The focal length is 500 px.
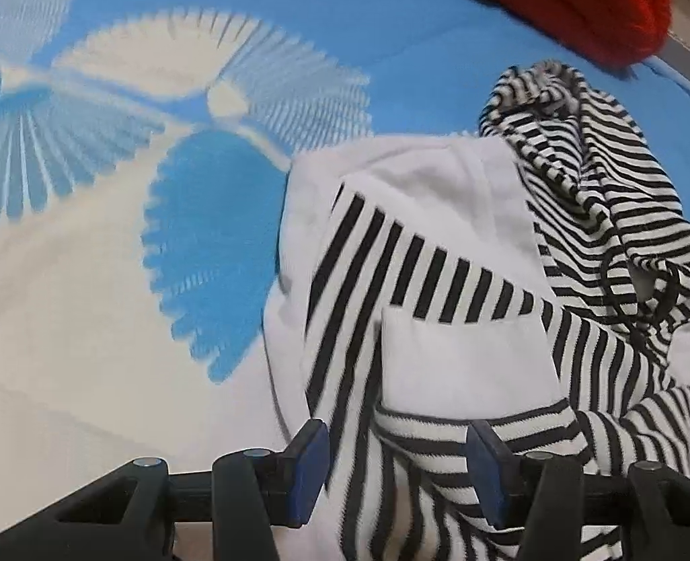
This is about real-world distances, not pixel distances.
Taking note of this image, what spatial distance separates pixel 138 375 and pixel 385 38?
408 mm

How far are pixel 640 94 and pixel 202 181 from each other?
27.73 inches

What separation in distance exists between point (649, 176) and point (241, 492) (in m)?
0.513

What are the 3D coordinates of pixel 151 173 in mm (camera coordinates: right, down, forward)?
(-122, -67, 293)

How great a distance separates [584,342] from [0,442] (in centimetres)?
34.8

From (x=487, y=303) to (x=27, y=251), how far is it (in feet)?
0.902

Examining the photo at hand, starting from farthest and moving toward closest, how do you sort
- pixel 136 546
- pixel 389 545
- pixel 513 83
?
pixel 513 83, pixel 389 545, pixel 136 546

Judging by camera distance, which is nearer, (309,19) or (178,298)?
(178,298)

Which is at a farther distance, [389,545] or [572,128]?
[572,128]

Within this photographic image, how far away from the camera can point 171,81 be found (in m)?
0.346

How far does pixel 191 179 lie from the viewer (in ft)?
0.979

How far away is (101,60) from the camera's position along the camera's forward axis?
0.340 meters

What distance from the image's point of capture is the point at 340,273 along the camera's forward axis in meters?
0.274

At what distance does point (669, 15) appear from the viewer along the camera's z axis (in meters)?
0.524

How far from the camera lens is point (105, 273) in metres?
0.253

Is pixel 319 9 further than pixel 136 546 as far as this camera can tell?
Yes

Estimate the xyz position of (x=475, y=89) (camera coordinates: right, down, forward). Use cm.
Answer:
(13.3, -20.4, 49.1)

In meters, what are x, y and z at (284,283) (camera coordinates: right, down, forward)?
(-0.032, 0.001, 0.266)

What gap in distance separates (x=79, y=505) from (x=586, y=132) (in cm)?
51.2

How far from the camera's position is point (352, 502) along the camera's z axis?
219mm

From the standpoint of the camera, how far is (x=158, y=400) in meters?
0.229

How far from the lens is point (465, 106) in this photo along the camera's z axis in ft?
1.529

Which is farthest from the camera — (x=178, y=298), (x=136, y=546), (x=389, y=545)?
(x=178, y=298)
